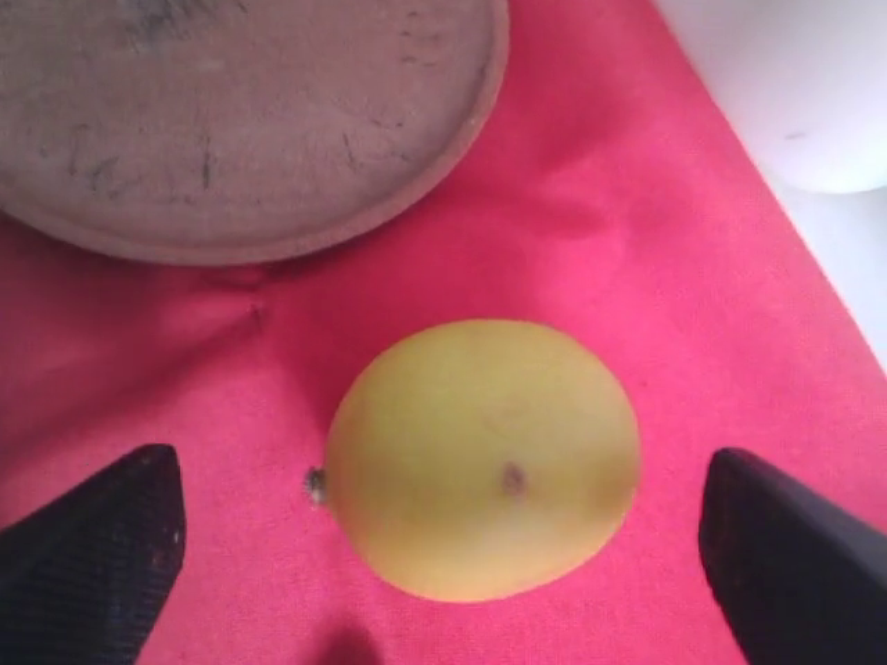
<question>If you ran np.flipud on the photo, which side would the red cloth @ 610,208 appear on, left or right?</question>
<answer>right</answer>
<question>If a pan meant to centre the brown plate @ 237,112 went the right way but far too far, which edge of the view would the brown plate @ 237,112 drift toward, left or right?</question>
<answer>right</answer>
